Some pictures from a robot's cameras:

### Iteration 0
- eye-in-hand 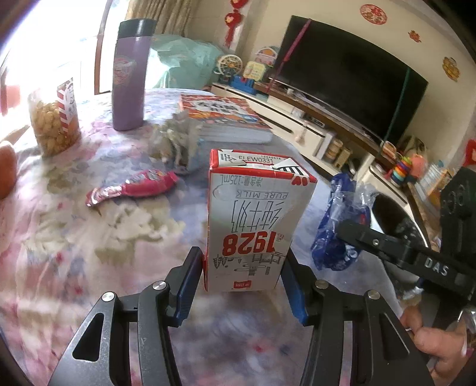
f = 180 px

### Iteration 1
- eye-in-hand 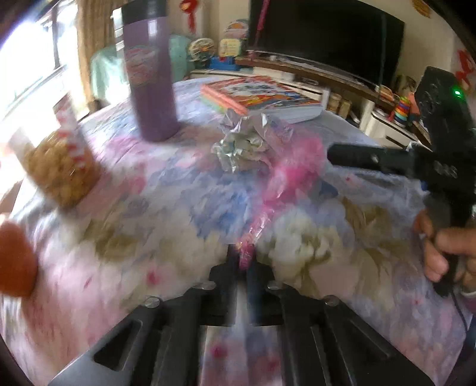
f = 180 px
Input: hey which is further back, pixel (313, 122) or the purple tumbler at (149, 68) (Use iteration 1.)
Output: That's pixel (313, 122).
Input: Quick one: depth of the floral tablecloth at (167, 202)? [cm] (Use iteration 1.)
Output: Estimated at 12.6 centimetres.
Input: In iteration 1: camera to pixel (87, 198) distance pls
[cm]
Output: It's roughly 12.5 centimetres from the lens.
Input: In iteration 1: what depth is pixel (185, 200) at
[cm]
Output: 12.7 centimetres, roughly.
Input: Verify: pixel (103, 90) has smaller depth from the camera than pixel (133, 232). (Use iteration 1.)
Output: no
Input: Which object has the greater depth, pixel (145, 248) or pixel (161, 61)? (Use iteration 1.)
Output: pixel (161, 61)
